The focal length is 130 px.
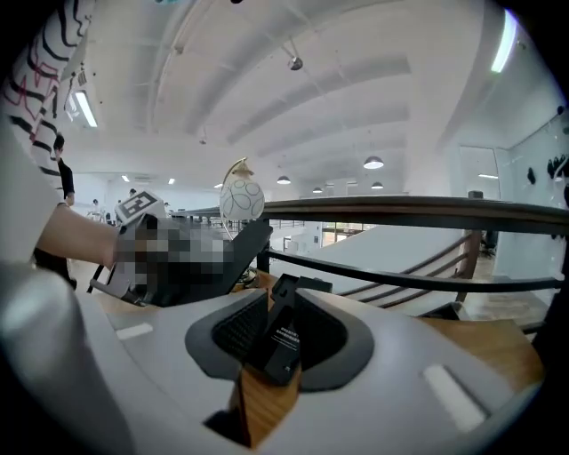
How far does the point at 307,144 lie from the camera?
15.963ft

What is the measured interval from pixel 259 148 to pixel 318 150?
2542 millimetres

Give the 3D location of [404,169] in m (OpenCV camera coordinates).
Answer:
(5.710, -2.610, 4.813)

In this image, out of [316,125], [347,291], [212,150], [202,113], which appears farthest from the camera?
[212,150]

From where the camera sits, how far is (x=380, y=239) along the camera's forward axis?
156.7cm

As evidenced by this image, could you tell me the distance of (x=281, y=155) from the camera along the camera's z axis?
5.789 metres

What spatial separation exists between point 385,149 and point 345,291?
5635mm

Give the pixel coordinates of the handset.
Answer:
(242,245)

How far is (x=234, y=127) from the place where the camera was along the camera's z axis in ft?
12.798

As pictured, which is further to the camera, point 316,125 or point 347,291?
point 316,125

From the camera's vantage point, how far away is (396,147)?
3.915 meters

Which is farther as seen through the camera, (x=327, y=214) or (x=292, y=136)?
(x=292, y=136)

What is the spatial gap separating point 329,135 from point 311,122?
93.1 centimetres

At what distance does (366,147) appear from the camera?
433.8 centimetres

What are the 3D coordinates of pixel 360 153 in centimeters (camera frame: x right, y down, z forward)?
(324.2, -298.4, 479.6)

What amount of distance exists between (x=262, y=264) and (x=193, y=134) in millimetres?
5698

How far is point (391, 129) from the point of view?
3121 mm

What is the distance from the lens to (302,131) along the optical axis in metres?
4.158
